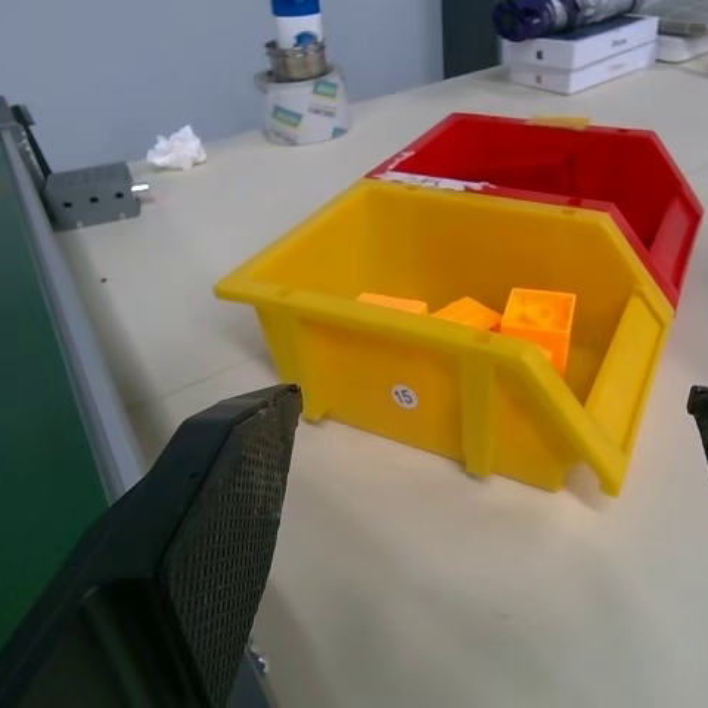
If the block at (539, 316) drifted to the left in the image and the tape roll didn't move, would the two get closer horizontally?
yes
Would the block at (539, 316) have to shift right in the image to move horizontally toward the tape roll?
no
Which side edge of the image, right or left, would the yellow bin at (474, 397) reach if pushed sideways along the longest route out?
left
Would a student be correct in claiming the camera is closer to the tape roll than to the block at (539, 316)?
no
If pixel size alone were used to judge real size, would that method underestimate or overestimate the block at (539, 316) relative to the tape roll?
overestimate
